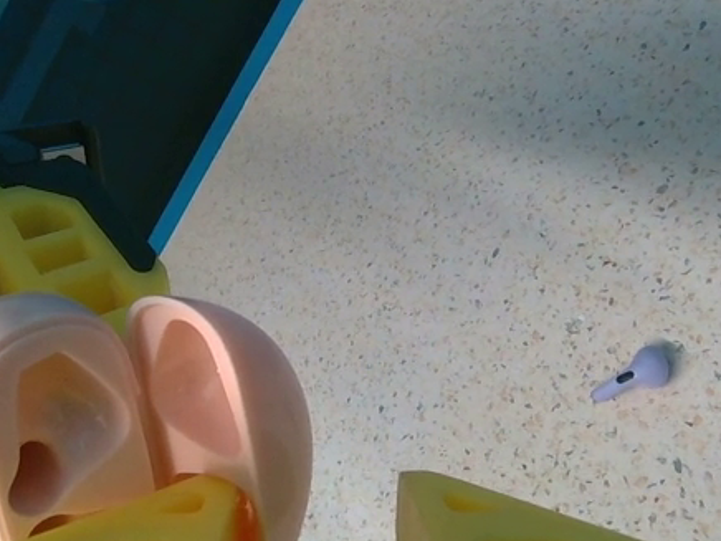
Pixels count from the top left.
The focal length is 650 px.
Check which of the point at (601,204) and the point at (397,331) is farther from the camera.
the point at (397,331)

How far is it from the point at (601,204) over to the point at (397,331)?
around 130 millimetres

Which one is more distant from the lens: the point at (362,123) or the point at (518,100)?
the point at (362,123)

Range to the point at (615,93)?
around 330 millimetres

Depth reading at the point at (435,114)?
around 426 millimetres

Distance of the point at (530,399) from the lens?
around 299 millimetres

